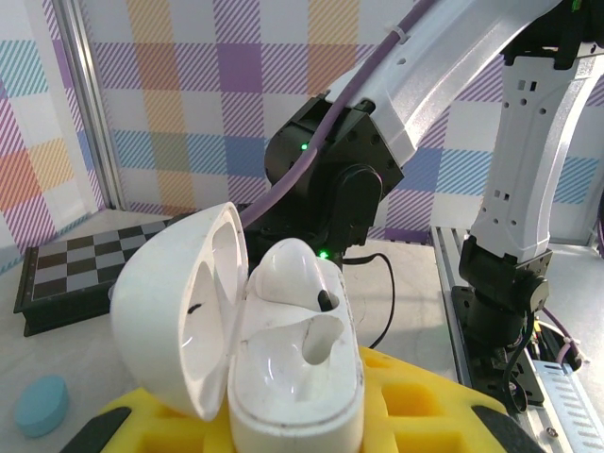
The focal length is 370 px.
the case lid at column 175, row 302 distance from lens (cm): 5.2
the open white charging case at column 297, row 377 depth (from camera) (cm): 5.6
the spot at pixel column 254, row 289 depth value (cm): 7.8
the spot at pixel column 418, row 81 depth (from camera) (cm): 22.4
depth diff the spot at pixel column 101, row 262 - the spot at pixel column 513, row 394 (cm): 17.0
estimated depth of the spot at pixel column 352, row 38 (cm): 64.7
the spot at pixel column 427, row 334 camera distance (cm): 49.0
range to the spot at pixel column 56, row 117 (cm): 73.0
